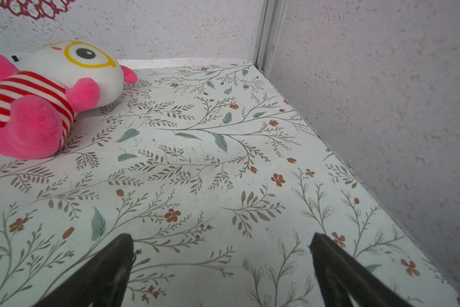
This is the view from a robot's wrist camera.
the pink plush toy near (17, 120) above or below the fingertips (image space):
above
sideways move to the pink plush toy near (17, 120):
left by 198 millimetres
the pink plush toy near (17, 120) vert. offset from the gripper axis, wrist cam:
up by 23 millimetres
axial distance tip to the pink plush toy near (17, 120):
104 millimetres
